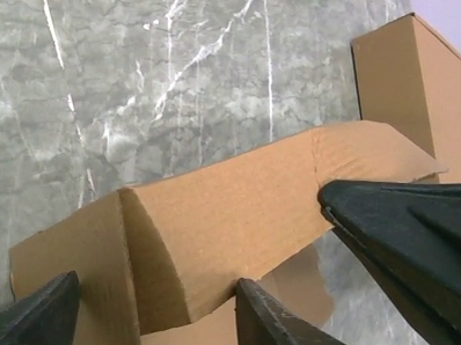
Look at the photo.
Distance from the claw tips to the cardboard box seen at (x=415, y=85) is estimated at 15.7 inches.
